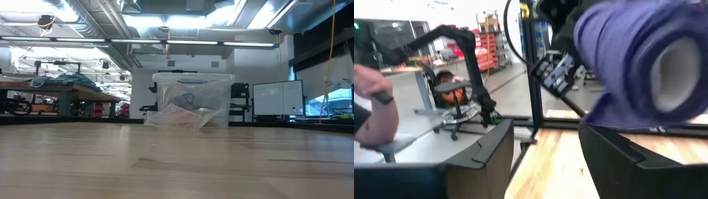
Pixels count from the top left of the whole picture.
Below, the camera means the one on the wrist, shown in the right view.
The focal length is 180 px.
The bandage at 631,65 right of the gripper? yes
